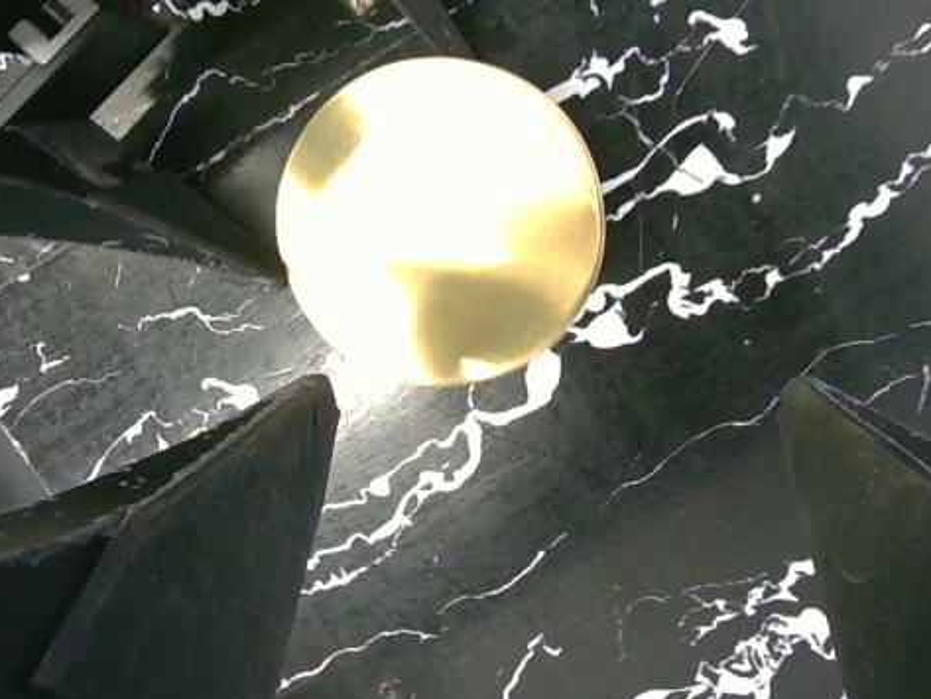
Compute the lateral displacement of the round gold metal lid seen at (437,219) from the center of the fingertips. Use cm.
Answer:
left: 3.0 centimetres
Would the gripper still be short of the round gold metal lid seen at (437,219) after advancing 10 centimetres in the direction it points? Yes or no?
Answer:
no
